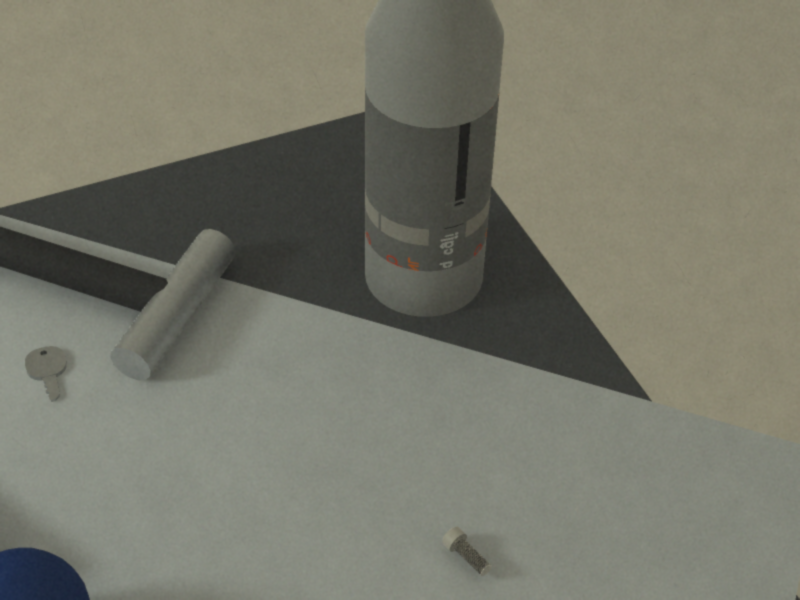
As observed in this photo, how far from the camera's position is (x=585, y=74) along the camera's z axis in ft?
8.297

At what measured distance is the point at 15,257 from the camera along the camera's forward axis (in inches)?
32.93

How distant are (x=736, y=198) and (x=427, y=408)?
64.00 inches

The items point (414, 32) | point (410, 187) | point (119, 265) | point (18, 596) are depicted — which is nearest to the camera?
point (18, 596)

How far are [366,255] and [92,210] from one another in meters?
0.198

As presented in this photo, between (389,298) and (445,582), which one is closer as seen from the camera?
(445,582)

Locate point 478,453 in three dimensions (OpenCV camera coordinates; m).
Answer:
(0.045, 0.088, 0.761)

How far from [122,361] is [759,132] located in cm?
185.3

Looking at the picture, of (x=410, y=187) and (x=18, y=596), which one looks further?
(x=410, y=187)

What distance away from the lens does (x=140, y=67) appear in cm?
251.9

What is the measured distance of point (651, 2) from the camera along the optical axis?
106.37 inches

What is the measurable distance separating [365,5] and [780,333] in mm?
1100

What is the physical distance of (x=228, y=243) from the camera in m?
0.847

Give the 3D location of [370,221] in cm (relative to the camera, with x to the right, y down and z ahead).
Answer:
(-1.8, -4.7, 80.7)

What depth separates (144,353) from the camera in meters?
0.779

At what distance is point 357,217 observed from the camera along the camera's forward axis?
2.947ft

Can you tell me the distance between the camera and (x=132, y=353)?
77.7cm

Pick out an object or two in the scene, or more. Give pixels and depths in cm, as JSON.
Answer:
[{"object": "bolt", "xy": [465, 550], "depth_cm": 70.6}]
